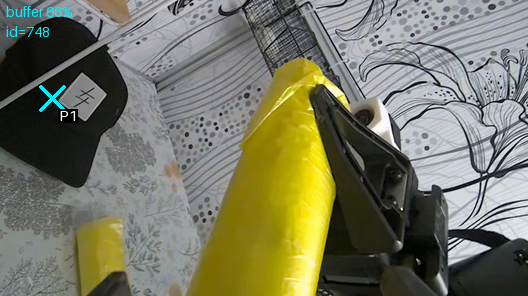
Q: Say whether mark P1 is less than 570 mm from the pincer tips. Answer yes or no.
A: Yes.
